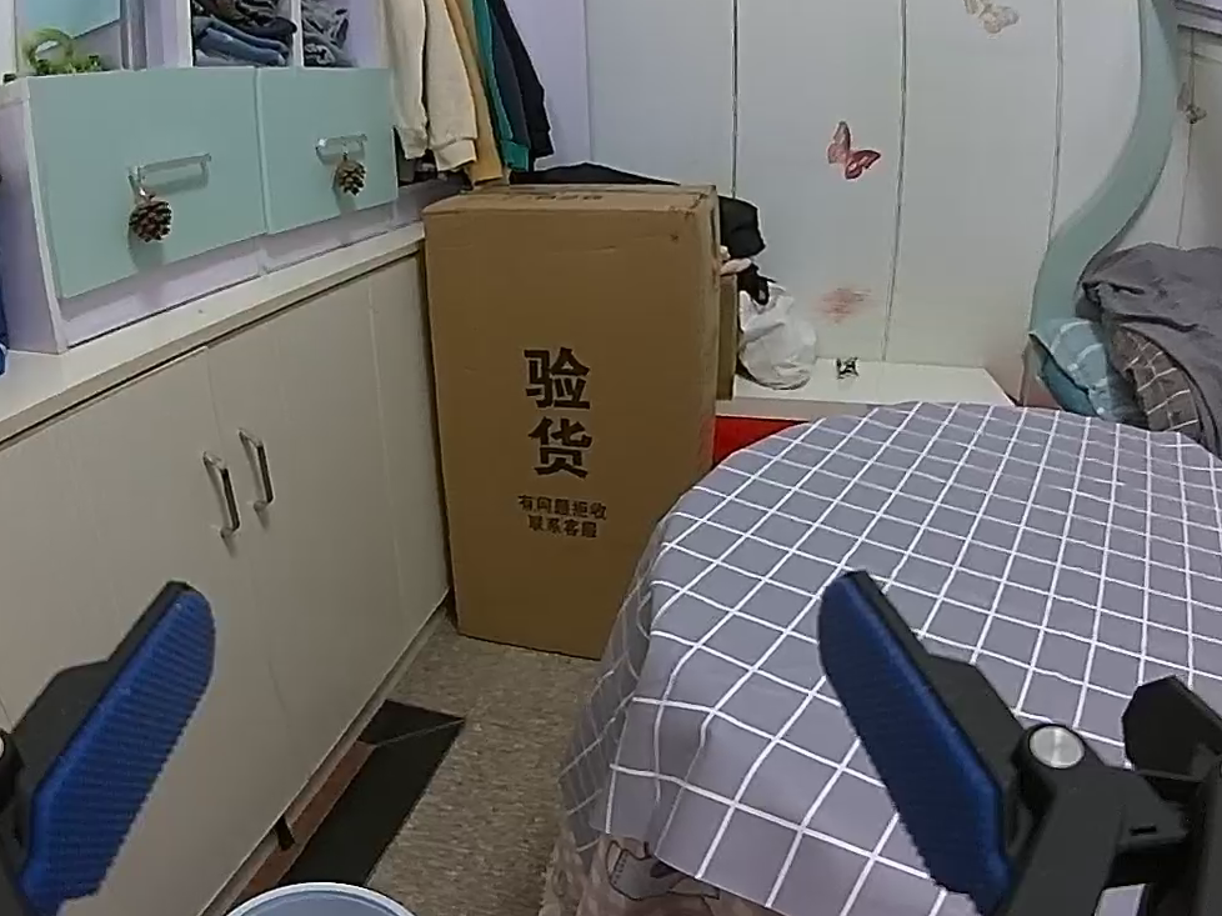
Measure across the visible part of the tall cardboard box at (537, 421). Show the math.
Actual size ≈ 46.0 cm
Endpoints: (438, 423), (712, 420)
Size in pixels = √((712 − 438)² + (423 − 420)²) = 274 px
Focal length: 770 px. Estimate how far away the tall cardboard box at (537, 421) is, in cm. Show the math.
Depth = focal length × actual size ÷ size in pixels = 770 × 46.0 ÷ 274 = 129.3 cm
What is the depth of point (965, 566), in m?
0.410
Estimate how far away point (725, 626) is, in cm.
38.8
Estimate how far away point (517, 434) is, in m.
1.282
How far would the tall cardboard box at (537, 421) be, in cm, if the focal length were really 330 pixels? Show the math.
Depth = focal length × actual size ÷ size in pixels = 330 × 46.0 ÷ 274 = 55.4 cm
